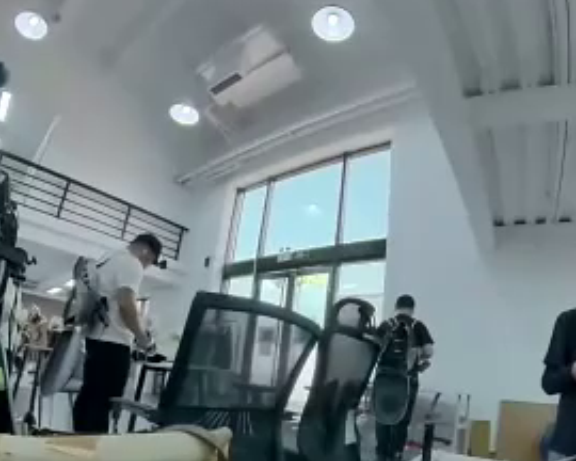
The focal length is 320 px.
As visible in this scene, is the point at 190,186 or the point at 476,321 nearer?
the point at 476,321

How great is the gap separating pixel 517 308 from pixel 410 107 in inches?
127.00

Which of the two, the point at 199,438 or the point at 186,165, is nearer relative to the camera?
the point at 199,438

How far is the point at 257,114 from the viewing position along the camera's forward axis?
5.905 m

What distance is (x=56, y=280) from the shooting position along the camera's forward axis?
4.855m

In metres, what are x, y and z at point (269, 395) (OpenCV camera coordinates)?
(-0.070, 0.535, 0.964)

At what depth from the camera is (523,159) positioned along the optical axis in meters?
2.375

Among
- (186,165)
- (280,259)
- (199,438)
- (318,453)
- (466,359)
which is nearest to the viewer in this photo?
(199,438)

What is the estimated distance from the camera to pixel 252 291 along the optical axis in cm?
546.7

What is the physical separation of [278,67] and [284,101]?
731mm

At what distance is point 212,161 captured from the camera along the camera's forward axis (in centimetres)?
624.8

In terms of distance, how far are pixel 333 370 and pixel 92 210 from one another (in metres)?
5.427

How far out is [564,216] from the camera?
9.446ft

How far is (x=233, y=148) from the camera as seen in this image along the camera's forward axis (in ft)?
20.048

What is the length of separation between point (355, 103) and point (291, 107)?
1.275 m

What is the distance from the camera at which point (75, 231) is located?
198.68 inches

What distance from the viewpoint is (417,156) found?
4.321 meters

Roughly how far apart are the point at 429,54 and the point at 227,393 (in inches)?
74.00

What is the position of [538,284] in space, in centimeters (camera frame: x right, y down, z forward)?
(263.7, 40.0, 284.3)

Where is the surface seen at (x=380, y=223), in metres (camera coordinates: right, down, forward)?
(1.291, -0.141, 4.546)

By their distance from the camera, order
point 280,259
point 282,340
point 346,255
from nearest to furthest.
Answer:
point 282,340, point 346,255, point 280,259

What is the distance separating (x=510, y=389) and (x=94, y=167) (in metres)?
6.771

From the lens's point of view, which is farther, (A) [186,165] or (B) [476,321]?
(A) [186,165]
